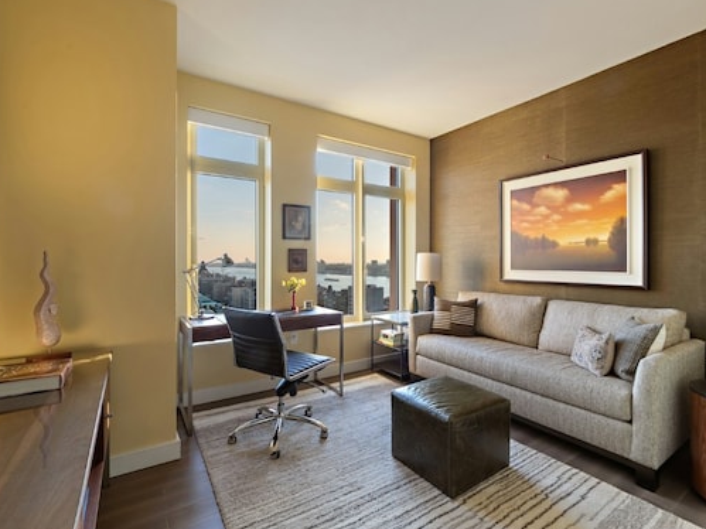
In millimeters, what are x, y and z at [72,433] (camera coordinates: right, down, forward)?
(-895, 542, 1214)

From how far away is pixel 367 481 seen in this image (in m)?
2.07

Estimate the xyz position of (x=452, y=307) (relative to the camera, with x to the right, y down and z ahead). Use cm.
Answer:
(101, 43, 362)

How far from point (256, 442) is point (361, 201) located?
9.06ft

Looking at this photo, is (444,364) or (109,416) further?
(444,364)

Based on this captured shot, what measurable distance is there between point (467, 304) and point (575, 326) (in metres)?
0.98

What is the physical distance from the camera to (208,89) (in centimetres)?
325

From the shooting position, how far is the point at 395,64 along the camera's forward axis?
2.96m

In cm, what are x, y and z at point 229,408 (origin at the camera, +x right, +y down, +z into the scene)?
(-102, 120, 311)

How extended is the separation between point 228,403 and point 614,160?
383 centimetres

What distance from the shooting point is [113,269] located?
7.25 feet

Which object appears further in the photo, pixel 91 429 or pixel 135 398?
pixel 135 398

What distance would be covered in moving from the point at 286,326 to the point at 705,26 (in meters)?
3.71

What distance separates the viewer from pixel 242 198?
142 inches

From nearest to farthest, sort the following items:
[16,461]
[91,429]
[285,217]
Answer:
[16,461] < [91,429] < [285,217]

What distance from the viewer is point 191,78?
317 cm

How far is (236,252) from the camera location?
11.7 ft

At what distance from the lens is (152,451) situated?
7.49ft

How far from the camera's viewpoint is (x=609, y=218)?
293cm

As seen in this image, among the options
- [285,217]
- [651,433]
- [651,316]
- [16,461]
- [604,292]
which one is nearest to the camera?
[16,461]

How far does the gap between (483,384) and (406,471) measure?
1.08 m

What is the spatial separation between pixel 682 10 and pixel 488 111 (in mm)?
1738

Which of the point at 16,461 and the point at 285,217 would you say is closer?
the point at 16,461
